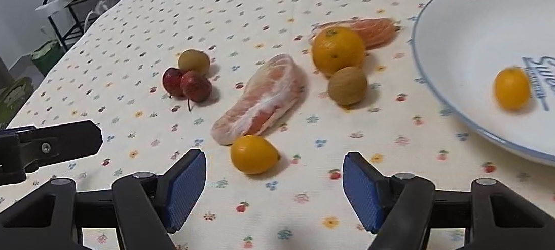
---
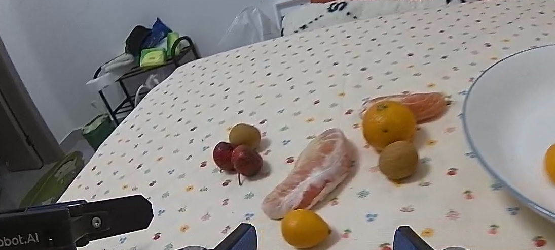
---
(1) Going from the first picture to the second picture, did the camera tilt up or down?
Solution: Up.
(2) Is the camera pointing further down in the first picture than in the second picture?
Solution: Yes.
